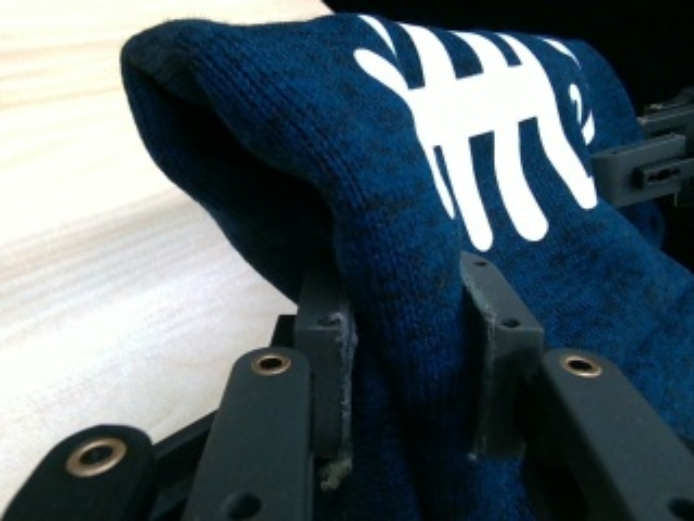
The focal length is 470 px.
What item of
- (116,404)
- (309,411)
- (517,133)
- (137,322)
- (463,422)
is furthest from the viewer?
(137,322)

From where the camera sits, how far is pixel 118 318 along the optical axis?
0.202 m

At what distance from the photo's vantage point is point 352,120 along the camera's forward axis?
79mm

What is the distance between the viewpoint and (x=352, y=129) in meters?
0.078

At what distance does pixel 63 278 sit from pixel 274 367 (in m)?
0.169

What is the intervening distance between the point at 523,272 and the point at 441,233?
0.059 metres

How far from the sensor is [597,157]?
0.189 m

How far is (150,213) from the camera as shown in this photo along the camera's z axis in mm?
238

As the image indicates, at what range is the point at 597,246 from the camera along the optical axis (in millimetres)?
160

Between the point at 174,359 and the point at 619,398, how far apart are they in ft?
0.594

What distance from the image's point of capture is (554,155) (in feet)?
0.524

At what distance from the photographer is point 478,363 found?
0.257ft

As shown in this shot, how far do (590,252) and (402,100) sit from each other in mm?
103

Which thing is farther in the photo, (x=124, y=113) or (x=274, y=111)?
(x=124, y=113)

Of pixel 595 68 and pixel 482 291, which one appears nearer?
pixel 482 291

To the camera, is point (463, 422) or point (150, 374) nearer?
point (463, 422)

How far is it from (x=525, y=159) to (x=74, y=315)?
0.183 metres

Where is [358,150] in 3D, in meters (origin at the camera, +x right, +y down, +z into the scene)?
(0.002, -0.018, 0.077)

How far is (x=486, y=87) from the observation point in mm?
134

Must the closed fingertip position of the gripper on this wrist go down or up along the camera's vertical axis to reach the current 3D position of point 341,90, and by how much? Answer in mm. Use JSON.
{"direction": "up", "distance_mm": 37}

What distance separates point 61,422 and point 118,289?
0.194ft

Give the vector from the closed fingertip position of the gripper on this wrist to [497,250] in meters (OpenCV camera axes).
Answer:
(0.029, -0.010, 0.014)

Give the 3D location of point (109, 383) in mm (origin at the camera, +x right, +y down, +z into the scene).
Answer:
(-93, 48, 186)

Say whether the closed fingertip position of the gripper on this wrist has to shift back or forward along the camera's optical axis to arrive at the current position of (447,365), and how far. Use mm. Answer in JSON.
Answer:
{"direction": "back", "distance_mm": 31}

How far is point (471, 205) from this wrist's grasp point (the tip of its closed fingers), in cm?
3.1

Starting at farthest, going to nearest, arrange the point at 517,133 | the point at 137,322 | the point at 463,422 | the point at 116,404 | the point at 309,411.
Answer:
the point at 137,322, the point at 116,404, the point at 517,133, the point at 463,422, the point at 309,411

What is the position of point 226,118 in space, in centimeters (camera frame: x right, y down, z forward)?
(-2.0, -2.3, 7.7)
